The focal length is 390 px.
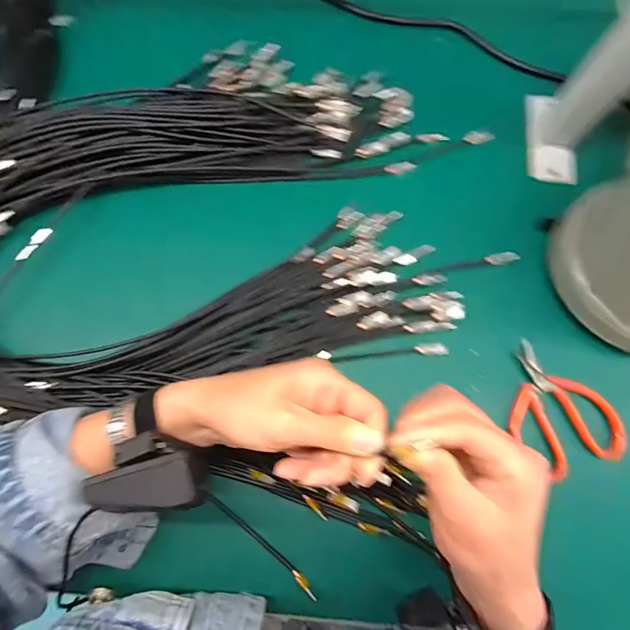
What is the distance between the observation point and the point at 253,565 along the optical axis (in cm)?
31.6

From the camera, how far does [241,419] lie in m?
0.219

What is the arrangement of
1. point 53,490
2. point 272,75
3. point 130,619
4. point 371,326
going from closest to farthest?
point 130,619 < point 53,490 < point 371,326 < point 272,75

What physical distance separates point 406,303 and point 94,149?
0.345m

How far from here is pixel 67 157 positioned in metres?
0.383

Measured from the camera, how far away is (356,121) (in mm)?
426

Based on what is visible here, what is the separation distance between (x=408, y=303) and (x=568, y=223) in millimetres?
165

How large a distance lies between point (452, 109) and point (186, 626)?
0.569m

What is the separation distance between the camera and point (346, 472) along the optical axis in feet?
0.695

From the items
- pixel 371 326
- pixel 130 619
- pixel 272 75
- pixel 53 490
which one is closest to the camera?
pixel 130 619

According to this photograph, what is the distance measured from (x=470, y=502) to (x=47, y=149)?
1.557 feet

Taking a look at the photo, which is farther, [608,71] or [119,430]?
[608,71]

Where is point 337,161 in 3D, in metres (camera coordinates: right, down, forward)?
(0.019, -0.155, 0.425)

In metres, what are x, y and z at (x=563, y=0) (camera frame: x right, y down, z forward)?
(0.313, -0.401, 0.584)

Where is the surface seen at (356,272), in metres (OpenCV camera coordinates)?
(0.034, -0.036, 0.369)

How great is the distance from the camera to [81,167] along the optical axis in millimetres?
384

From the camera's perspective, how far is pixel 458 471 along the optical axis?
207mm

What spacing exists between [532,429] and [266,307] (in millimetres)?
255

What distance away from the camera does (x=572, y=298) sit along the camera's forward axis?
1.248 feet

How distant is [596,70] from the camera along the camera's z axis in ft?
1.253

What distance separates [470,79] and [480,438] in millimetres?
445

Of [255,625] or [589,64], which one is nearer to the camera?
[255,625]

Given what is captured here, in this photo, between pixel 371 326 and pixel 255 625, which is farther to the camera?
pixel 371 326
